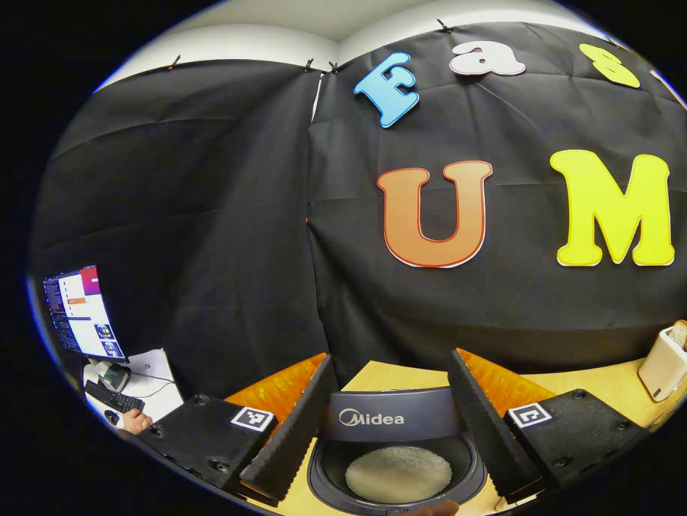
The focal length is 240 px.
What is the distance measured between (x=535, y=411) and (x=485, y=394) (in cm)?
2.9

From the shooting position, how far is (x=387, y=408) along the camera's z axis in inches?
3.89

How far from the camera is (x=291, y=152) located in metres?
0.755

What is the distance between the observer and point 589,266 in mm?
278

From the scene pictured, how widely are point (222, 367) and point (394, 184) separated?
90.9 cm

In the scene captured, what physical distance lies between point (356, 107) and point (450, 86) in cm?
33.8

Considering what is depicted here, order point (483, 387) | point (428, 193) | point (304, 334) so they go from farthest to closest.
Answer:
1. point (304, 334)
2. point (428, 193)
3. point (483, 387)

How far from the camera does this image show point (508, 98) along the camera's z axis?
331 mm

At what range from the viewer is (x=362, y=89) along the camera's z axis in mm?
632

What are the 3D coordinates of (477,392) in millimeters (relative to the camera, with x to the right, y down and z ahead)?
(56, 70, 77)

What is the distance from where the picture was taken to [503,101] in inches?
13.48

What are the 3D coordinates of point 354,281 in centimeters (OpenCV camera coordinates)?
(3.2, 8.0, 69.5)

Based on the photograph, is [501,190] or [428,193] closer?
[501,190]

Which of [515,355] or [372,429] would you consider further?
[515,355]

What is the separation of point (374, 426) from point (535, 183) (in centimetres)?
53.3

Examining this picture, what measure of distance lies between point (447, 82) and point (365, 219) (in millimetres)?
526

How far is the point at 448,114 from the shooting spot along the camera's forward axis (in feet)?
1.527

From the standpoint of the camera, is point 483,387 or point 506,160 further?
point 506,160

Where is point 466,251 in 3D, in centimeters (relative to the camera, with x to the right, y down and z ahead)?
(27.2, -1.7, 47.4)

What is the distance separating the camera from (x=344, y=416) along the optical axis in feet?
0.318

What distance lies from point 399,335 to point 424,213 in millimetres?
387

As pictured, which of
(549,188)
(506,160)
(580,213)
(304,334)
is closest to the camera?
(580,213)

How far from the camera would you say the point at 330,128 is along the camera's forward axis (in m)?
0.730
